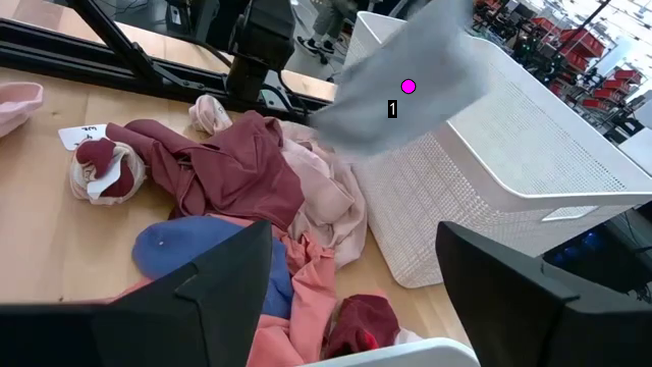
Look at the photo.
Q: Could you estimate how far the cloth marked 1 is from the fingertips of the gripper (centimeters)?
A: 17.2 cm
